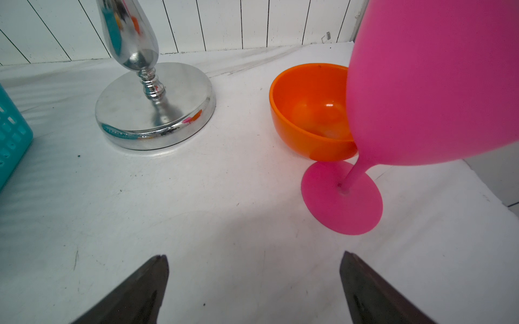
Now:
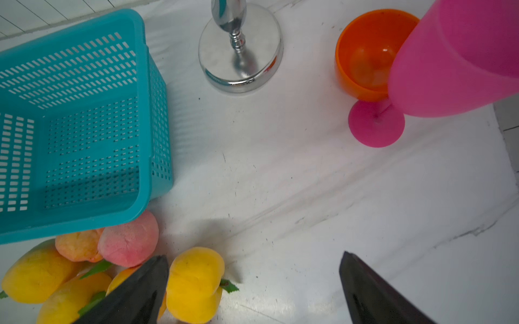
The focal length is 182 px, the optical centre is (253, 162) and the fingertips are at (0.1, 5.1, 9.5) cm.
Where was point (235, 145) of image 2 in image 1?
[107, 232]
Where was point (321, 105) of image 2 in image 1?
[262, 170]
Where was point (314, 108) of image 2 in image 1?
[252, 174]
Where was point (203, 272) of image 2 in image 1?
out of view
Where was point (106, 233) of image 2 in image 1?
out of view
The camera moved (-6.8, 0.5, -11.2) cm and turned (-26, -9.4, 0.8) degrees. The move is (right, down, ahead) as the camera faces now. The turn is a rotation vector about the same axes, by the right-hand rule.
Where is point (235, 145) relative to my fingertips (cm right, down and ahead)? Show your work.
Match in image 1: (107, 232)
Lens distortion: small
With the camera's turn undone = (107, 232) rotated by (26, 9.4, -0.8) degrees = (158, 145)
Disparity in x = 158 - 235 = -77 px
Pixels from centre = 158 - 253 = -95 px
Depth = (focal length · move right - pixels from centre · move ahead) / disparity = (182 · (-6.8) - (-95) · (-11.2)) / (-77) = (-1237.6 - 1064) / (-77) = -2301.6 / (-77) = 29.9 cm
Right of the camera ≈ -3.0 cm
Down from the camera ≈ -2.6 cm
From the fingertips = (right, down, depth) - fingertips = (-3.0, -2.6, 29.9) - (0.1, 5.1, 9.5) = (-3.1, -7.7, 20.4) cm
Would the fingertips close on that exact spot? no
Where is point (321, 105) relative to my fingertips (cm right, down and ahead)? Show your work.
Match in image 1: (262, 170)
Lens distortion: small
With the camera's turn undone = (262, 170) rotated by (26, 9.4, -0.8) degrees = (295, 81)
Disparity in x = 295 - 321 = -26 px
Pixels from centre = 295 - 253 = 42 px
Depth = (focal length · move right - pixels from centre · move ahead) / disparity = (182 · (-6.8) - 42 · (-11.2)) / (-26) = (-1237.6 - (-470.4)) / (-26) = -767.2 / (-26) = 29.5 cm
Right of the camera ≈ 11.2 cm
Down from the camera ≈ -8.5 cm
From the fingertips = (right, down, depth) - fingertips = (11.2, -8.5, 29.5) - (0.1, 5.1, 9.5) = (11.1, -13.6, 20.0) cm
Would the fingertips close on that exact spot? no
